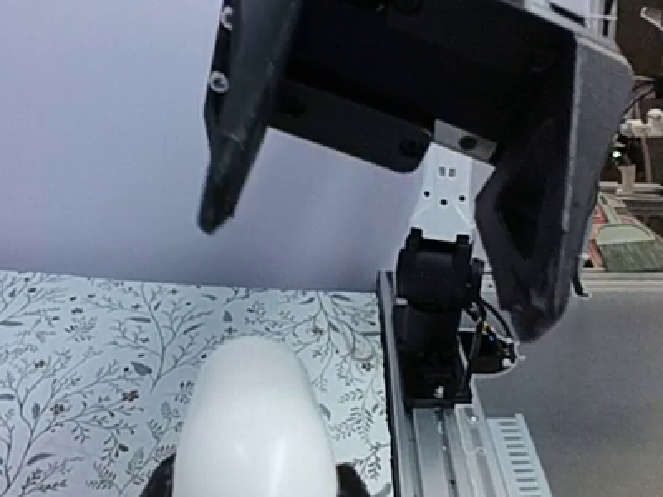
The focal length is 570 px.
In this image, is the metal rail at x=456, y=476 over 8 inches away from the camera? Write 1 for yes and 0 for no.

1

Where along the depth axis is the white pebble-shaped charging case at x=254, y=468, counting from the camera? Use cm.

7.1 centimeters.

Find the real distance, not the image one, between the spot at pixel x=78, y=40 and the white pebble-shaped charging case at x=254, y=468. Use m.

0.785 meters.

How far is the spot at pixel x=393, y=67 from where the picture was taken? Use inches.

6.7 inches.

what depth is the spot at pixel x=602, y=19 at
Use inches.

26.1 inches.

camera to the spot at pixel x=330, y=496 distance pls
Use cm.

7.5 centimeters.

